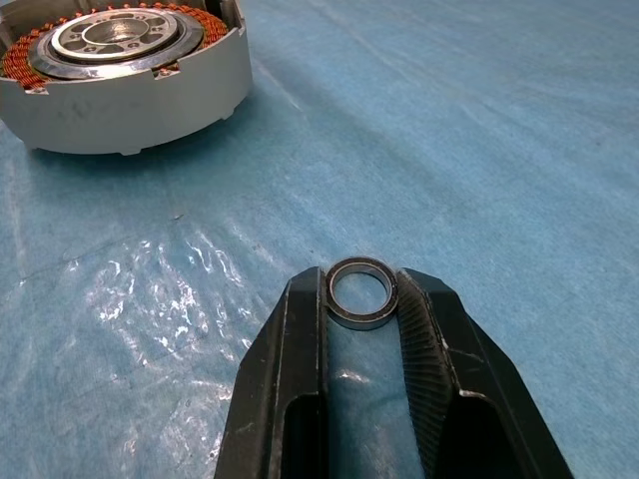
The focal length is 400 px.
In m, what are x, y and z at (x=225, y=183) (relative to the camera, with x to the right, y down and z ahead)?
(-0.032, -0.021, 0.140)

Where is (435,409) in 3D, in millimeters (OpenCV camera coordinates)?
(21, 29, 67)

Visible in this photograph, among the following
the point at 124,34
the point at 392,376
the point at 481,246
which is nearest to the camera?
the point at 392,376

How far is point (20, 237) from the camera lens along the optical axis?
0.13 metres

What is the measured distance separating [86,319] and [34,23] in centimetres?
12.9

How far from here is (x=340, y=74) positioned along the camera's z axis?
189mm

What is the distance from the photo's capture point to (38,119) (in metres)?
0.12

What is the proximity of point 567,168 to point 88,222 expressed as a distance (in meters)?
0.17

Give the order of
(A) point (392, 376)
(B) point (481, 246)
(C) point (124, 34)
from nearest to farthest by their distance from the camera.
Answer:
(A) point (392, 376)
(B) point (481, 246)
(C) point (124, 34)

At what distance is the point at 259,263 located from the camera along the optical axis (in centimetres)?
11.7

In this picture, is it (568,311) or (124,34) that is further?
(124,34)

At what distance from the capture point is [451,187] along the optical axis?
0.452 ft

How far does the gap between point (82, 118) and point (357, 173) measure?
91 millimetres

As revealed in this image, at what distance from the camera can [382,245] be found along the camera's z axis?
0.397 feet

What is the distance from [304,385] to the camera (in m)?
0.06

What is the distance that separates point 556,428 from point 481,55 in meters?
0.18

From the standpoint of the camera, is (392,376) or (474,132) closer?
(392,376)

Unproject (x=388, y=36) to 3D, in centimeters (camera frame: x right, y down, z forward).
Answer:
(4.1, -11.3, 21.6)

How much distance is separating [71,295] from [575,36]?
0.27 meters

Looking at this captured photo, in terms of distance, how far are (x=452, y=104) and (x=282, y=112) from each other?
0.07m

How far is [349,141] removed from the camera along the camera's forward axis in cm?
15.5

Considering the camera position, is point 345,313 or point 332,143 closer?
point 345,313

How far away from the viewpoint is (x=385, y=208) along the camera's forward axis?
13.1cm
